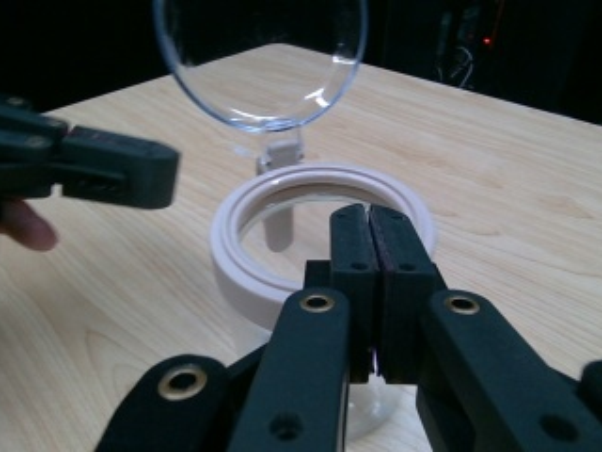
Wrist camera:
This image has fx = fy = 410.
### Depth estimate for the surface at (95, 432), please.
Somewhere near 0.186 m.

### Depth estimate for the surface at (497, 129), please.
Somewhere near 0.396 m.

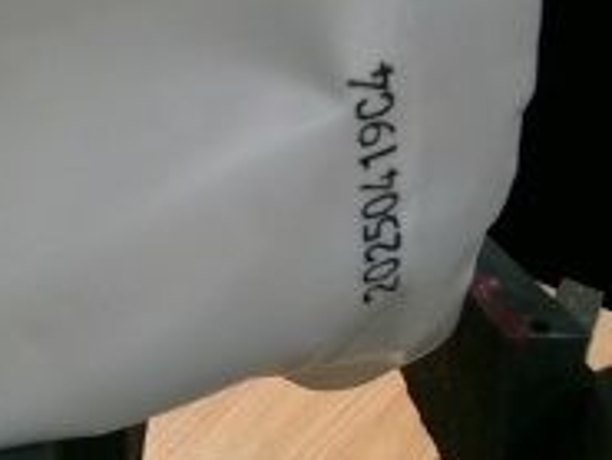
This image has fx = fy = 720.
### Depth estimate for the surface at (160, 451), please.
Somewhere near 0.245 m.

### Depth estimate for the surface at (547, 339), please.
Somewhere near 0.074 m.

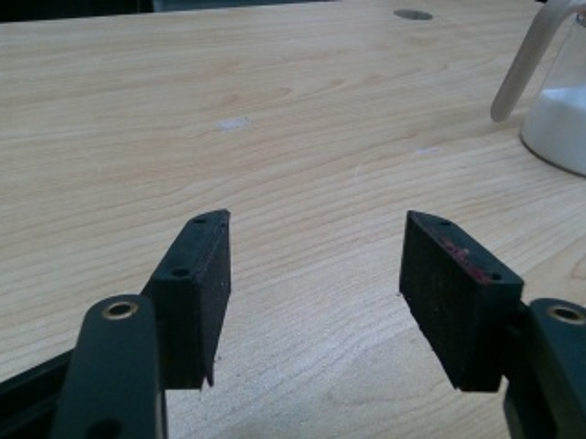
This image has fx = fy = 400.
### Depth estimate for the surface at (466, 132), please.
Somewhere near 0.278 m.

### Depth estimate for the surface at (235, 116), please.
Somewhere near 0.271 m.

